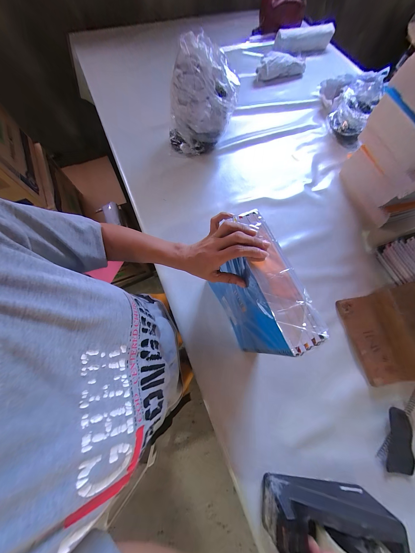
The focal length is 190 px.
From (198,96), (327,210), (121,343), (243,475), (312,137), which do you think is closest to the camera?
(121,343)

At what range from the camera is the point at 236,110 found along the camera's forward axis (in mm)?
726

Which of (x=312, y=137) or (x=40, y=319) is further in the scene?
(x=312, y=137)

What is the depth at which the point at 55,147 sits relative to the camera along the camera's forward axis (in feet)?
4.038

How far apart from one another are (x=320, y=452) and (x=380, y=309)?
1.189ft

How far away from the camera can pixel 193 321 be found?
0.493 metres

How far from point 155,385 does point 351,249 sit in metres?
0.631

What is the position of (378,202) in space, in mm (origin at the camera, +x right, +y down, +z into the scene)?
(505, -219, 547)

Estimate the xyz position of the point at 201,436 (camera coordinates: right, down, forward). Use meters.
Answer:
(-0.030, 0.872, 1.008)

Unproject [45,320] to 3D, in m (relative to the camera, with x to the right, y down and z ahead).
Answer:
(-0.154, 0.042, 0.177)

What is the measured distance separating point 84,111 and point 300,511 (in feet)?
5.868

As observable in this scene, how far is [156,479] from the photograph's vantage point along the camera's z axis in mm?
991

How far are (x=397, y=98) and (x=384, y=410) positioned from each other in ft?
2.528

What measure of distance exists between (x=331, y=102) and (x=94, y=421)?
1157 millimetres

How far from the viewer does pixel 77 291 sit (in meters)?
0.206

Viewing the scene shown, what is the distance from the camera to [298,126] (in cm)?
73.8

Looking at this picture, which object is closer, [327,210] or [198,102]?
[198,102]

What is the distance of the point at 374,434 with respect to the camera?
397 mm

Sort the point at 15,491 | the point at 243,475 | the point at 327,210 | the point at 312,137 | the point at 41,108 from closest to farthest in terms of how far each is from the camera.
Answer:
the point at 15,491
the point at 243,475
the point at 327,210
the point at 312,137
the point at 41,108

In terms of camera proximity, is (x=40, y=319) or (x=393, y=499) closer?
(x=40, y=319)

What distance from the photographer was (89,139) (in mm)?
1189

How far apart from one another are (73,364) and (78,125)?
1.545m

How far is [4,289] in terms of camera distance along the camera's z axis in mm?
165
